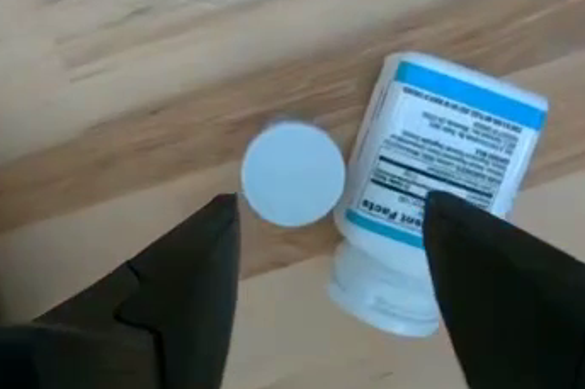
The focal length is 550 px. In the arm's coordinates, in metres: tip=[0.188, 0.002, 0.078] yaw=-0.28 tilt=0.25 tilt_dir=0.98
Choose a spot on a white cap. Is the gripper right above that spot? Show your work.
White cap: at (293, 165)
Going straight down, the gripper lands at: (312, 185)
Gap right in the image: about -0.005 m
Gap up in the image: about 0.005 m
Image right, in the arm's axes = (cos(yaw), sin(yaw)) = (cos(-0.28), sin(-0.28)) = (0.961, -0.276)
Image up, in the arm's axes = (-sin(yaw), cos(yaw)) = (0.276, 0.961)
Move = gap right * image right + gap up * image up = -0.005 * (0.961, -0.276) + 0.005 * (0.276, 0.961) = (-0.003, 0.006) m
Target = tip + move = (0.188, 0.002) + (-0.003, 0.006) = (0.185, 0.008) m
Distance to move = sqrt((-0.003)^2 + 0.006^2) = 0.007 m
Lined up (within 0.02 m)? 0.007 < 0.02, so yes
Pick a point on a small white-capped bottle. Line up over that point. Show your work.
Small white-capped bottle: at (451, 124)
Going straight down, the gripper lands at: (312, 185)
Gap right in the image: about 0.044 m
Gap up in the image: about 0.012 m
Image right, in the arm's axes = (cos(yaw), sin(yaw)) = (cos(-0.28), sin(-0.28)) = (0.961, -0.276)
Image up, in the arm's axes = (-sin(yaw), cos(yaw)) = (0.276, 0.961)
Move = gap right * image right + gap up * image up = 0.044 * (0.961, -0.276) + 0.012 * (0.276, 0.961) = (0.046, -0.001) m
Target = tip + move = (0.188, 0.002) + (0.046, -0.001) = (0.234, 0.001) m
Distance to move = sqrt(0.046^2 + (-0.001)^2) = 0.046 m
Lined up before moving (within 0.02 m)? 0.046 >= 0.02, so no
